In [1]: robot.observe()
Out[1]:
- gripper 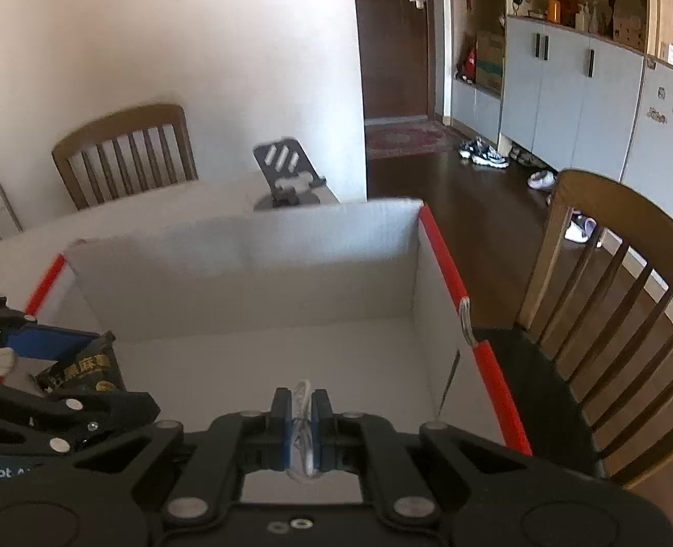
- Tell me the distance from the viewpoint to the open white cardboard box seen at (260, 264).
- Approx. 27.4 centimetres.
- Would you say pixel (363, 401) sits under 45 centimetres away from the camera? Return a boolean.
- True
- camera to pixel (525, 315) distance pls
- Approx. 70.1 centimetres.
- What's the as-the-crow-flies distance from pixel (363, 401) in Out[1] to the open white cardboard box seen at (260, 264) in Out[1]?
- Approx. 12.2 centimetres.
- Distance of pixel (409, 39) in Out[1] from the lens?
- Approx. 249.9 centimetres.
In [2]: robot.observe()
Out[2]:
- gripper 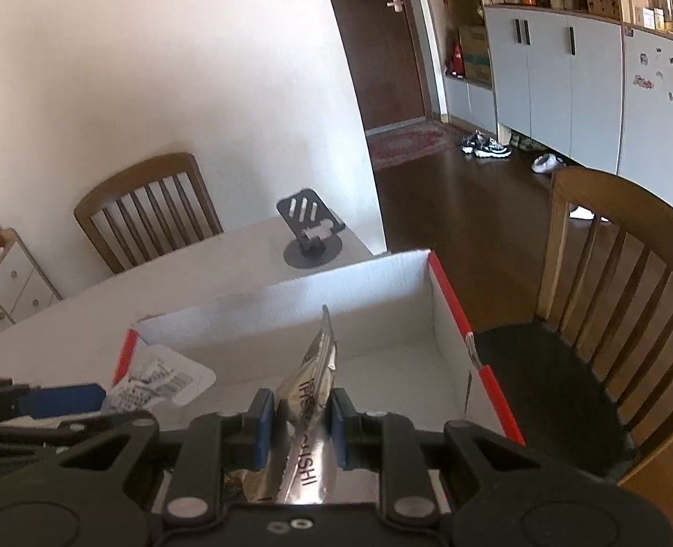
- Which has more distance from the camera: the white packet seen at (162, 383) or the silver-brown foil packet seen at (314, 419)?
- The white packet.
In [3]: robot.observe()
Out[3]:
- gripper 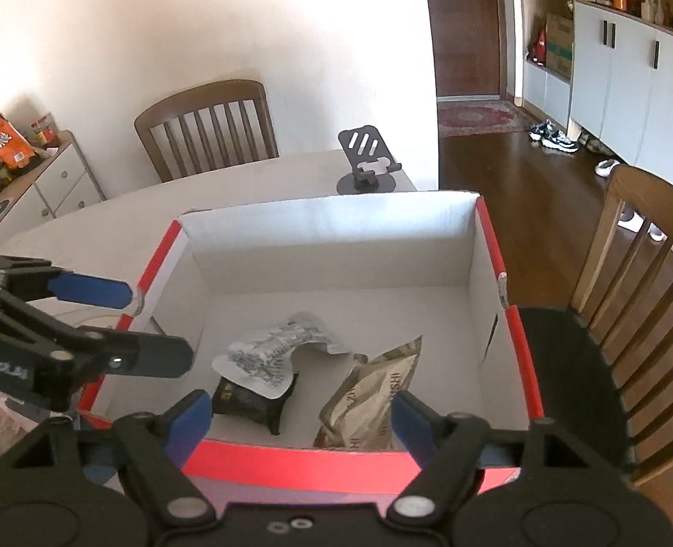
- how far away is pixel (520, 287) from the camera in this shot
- Approx. 135.8 centimetres.
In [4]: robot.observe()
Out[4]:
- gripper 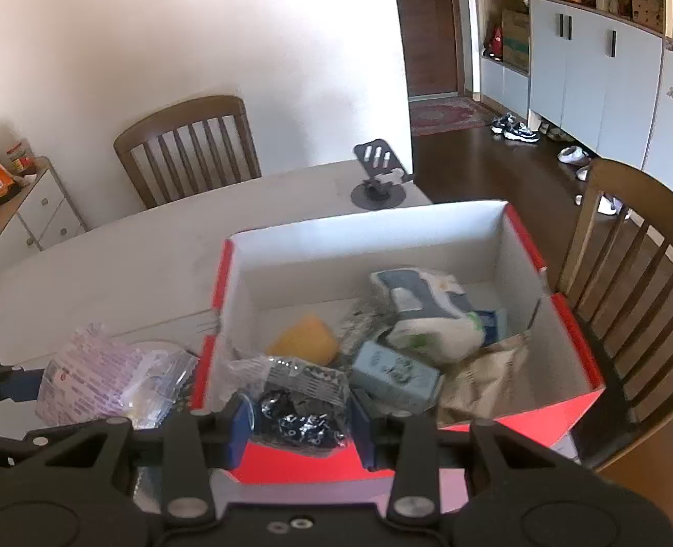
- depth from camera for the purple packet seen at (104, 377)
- Approx. 14.8 centimetres.
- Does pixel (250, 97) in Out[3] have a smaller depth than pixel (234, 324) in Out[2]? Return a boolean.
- False
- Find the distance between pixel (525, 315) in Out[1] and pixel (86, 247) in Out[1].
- Approx. 73.3 centimetres.
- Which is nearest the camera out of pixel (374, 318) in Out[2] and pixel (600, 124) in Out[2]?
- Pixel (374, 318) in Out[2].
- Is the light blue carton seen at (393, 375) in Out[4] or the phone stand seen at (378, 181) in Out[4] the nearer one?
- The light blue carton.
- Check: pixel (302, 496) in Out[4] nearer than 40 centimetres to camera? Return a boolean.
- True
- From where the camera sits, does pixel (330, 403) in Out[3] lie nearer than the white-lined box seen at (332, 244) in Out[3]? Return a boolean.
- True
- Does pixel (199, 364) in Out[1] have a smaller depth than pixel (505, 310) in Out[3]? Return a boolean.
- False
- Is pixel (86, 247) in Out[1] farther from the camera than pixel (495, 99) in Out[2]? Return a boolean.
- False
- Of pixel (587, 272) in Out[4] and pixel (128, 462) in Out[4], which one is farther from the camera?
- Pixel (587, 272) in Out[4].
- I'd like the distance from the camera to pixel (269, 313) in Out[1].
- Approx. 30.5 centimetres.
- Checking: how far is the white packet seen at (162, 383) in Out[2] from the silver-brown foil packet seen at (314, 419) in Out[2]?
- Approx. 12.8 centimetres.
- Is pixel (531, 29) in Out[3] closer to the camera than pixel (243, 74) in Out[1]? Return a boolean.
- False
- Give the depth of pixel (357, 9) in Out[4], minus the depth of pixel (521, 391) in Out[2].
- 39.5 centimetres.
